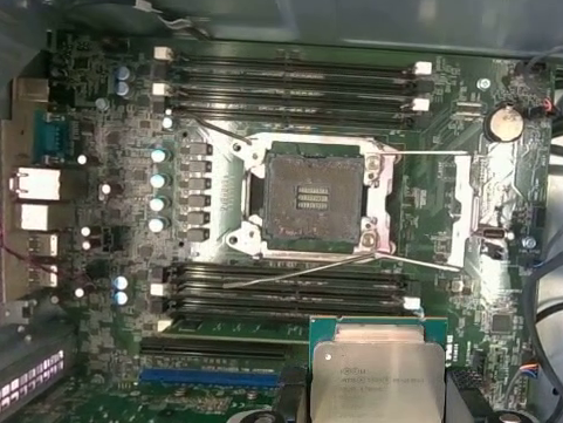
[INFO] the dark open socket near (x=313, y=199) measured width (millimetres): 59
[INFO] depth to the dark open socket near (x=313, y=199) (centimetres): 28.2
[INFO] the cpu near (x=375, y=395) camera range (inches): 5.7
